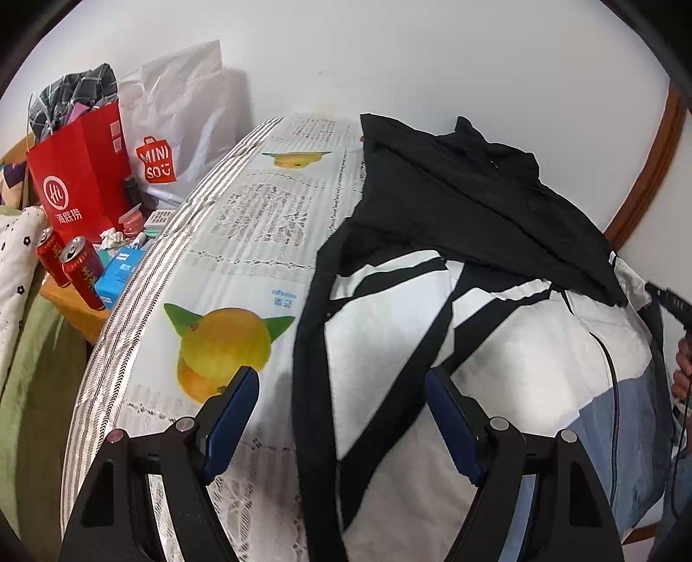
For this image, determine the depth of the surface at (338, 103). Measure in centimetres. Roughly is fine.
roughly 38 cm
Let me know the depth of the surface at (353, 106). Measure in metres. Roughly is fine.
roughly 0.39 m
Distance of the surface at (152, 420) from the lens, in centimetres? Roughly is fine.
roughly 10 cm
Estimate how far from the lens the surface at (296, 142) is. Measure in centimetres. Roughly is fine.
roughly 31 cm
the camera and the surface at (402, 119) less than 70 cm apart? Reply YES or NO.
YES
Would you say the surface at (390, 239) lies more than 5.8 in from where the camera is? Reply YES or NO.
YES
